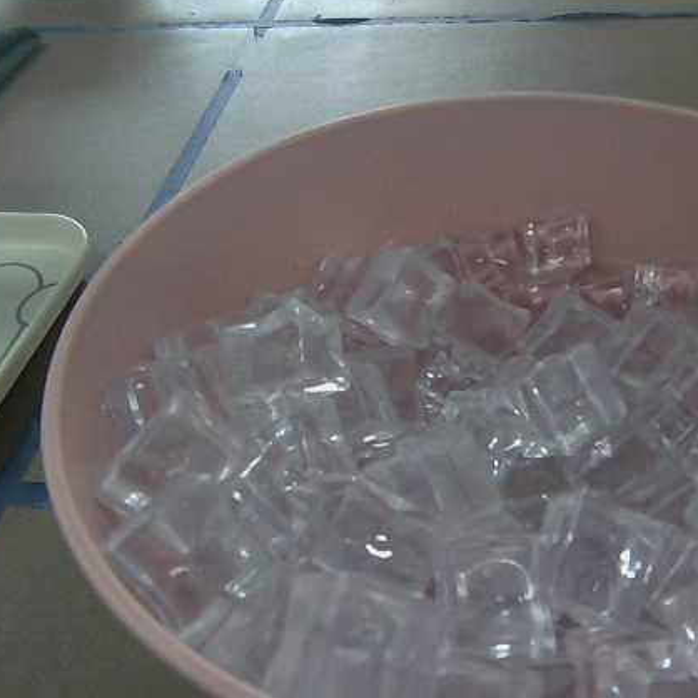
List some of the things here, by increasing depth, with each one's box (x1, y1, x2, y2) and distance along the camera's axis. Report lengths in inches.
clear ice cube: [436, 534, 554, 660]; 5.8 in
clear ice cube: [543, 493, 660, 630]; 6.0 in
clear ice cube: [311, 483, 436, 594]; 6.3 in
clear ice cube: [516, 289, 618, 361]; 8.9 in
clear ice cube: [434, 279, 531, 369]; 9.3 in
clear ice cube: [346, 249, 456, 347]; 9.3 in
clear ice cube: [518, 214, 593, 279]; 9.8 in

